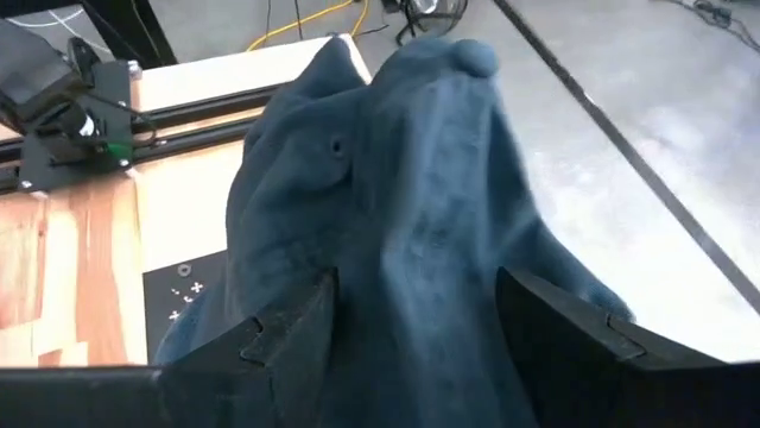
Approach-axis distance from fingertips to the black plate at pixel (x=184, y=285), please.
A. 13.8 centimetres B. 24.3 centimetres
A. 13.8 centimetres
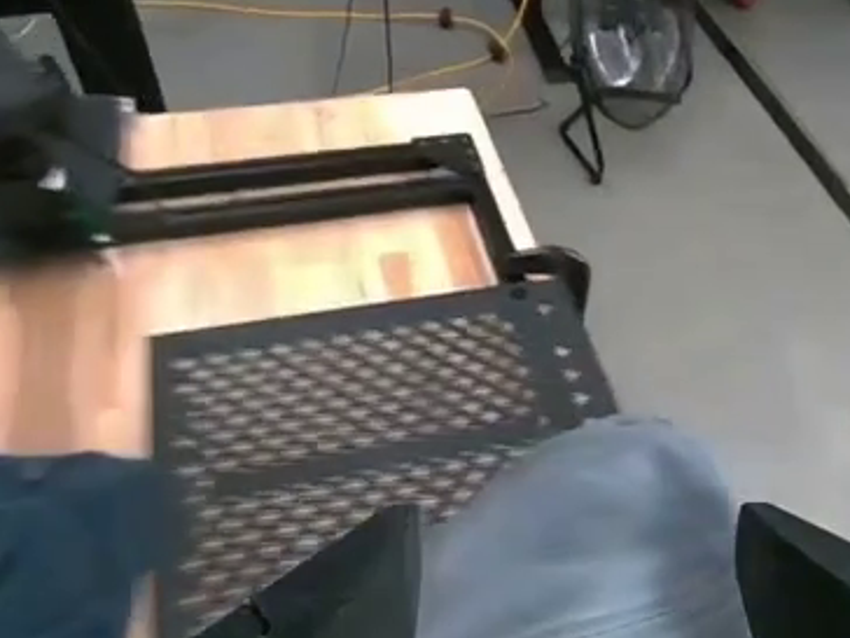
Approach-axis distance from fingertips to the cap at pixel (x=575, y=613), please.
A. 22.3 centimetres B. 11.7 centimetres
B. 11.7 centimetres
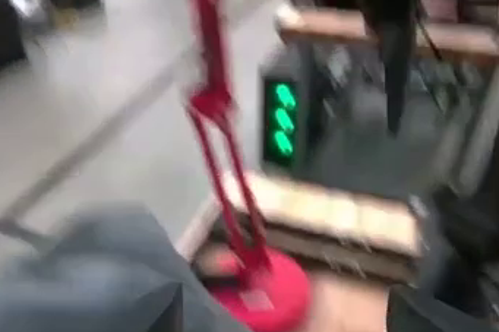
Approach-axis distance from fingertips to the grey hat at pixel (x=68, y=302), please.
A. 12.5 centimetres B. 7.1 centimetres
A. 12.5 centimetres
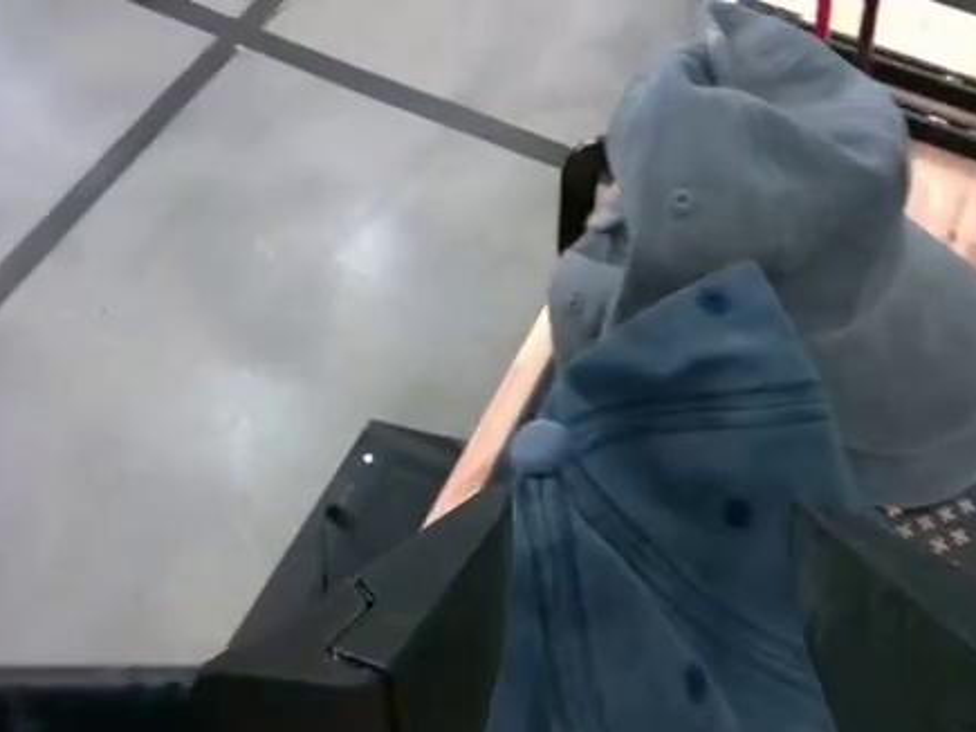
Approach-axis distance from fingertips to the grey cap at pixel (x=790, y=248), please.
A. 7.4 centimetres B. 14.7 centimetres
B. 14.7 centimetres
